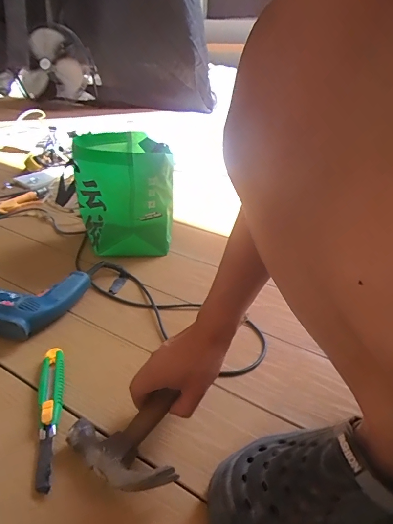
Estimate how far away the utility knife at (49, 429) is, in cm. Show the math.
Edges: (54, 347), (40, 493)
Actual size parallel to the image plane ≈ 20.8 cm
Size in the image = √((54 - 40)² + (493 - 347)²) = 147 px
Focal length ≈ 360 px
Distance = focal length · actual size / size in the image = 360 · 20.8 / 147 = 50.9 cm
